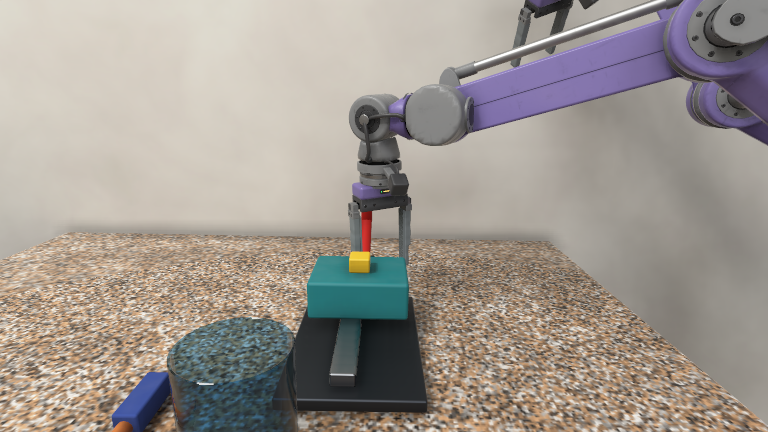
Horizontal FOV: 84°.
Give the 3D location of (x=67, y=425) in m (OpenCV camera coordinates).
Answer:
(-0.327, 0.216, 0.439)

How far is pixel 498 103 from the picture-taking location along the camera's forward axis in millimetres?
573

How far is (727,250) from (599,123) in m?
0.48

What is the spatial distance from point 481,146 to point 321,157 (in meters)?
0.38

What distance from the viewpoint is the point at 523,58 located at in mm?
954

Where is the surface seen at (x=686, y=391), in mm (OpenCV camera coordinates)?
(364, 211, 511)

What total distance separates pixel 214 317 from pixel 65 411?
0.23m

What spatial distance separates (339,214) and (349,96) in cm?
28.2

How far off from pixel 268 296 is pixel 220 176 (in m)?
0.42

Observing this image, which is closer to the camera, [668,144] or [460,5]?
[460,5]

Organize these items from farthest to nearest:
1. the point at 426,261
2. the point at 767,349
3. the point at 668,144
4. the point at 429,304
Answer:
the point at 767,349 → the point at 668,144 → the point at 426,261 → the point at 429,304

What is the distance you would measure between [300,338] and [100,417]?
0.759ft

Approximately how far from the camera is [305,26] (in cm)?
93.7

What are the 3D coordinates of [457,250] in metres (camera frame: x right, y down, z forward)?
(0.170, 0.080, 0.986)

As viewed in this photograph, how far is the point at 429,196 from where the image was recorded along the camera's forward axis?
1.04 metres

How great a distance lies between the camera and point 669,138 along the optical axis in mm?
1000

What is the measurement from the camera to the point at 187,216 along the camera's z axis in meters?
1.05

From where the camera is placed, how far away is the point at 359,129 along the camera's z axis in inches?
24.54

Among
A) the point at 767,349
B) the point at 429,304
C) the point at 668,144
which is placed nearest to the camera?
the point at 429,304

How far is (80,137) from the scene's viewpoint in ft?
3.28

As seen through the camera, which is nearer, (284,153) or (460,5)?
(460,5)

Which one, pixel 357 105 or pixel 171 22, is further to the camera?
pixel 171 22

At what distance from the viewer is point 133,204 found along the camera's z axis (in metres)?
1.04
